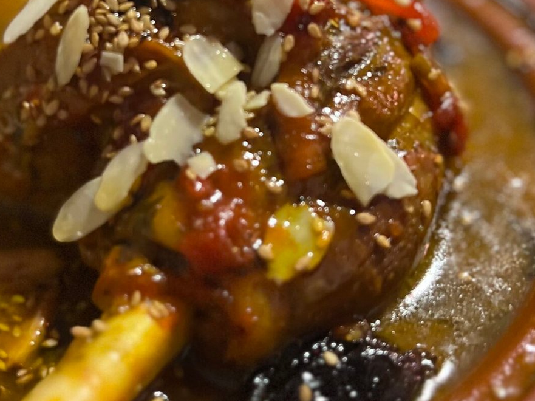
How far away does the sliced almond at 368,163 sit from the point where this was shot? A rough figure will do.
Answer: 30 centimetres.
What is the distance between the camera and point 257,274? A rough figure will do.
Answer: 29 centimetres.
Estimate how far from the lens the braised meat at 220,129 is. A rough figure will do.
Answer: 30 centimetres.
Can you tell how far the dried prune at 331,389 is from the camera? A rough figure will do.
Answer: 29 centimetres.
